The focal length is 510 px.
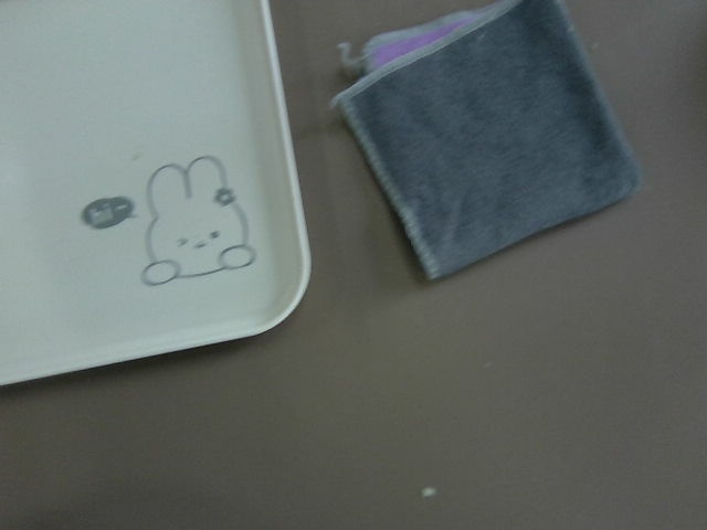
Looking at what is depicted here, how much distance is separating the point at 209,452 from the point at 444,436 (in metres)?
0.122

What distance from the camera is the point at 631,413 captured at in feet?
0.868

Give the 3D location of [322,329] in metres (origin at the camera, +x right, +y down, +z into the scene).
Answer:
(-0.017, 0.035, 0.270)

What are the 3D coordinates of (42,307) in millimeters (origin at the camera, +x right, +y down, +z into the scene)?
(-166, 24, 272)

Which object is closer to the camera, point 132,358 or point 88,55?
point 132,358

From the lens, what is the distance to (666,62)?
279mm

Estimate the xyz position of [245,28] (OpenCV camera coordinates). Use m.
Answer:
(-0.060, -0.130, 0.282)

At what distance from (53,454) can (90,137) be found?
0.170 metres

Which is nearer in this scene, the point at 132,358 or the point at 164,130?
the point at 132,358

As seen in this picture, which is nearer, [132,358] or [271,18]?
[132,358]

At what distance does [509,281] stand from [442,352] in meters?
0.052

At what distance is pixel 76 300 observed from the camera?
0.272 m

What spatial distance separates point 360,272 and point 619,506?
17.9 centimetres

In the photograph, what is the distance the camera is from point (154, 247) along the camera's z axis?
0.273m

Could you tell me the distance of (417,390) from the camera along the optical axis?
10.49 inches

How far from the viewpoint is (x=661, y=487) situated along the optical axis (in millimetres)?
261

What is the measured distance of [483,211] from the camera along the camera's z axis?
26.4cm

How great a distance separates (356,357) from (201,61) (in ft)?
0.599

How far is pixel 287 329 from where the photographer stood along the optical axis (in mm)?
270

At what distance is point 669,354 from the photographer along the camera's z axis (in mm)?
267

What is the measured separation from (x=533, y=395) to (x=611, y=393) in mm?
41
